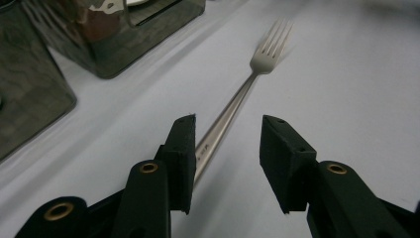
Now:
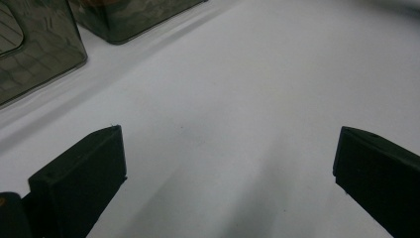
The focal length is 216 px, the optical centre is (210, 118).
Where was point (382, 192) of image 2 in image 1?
on the gripper
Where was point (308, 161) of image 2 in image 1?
hidden
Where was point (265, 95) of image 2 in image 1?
hidden
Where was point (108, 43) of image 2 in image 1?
[98, 77]
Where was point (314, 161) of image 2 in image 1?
hidden
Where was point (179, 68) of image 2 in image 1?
[177, 104]
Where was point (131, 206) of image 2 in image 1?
out of view
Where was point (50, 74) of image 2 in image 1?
[37, 127]
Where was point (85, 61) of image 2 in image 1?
[75, 105]
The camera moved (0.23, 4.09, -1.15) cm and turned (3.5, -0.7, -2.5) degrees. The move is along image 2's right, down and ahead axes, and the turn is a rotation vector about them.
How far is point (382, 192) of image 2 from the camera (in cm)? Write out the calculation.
Same point in image 1: it moves with the camera, so can't triangulate
Depth by eye ≈ 6.7 cm
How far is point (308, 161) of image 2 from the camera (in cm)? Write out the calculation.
Same point in image 1: hidden, so can't triangulate
Depth by eye ≈ 14.6 cm
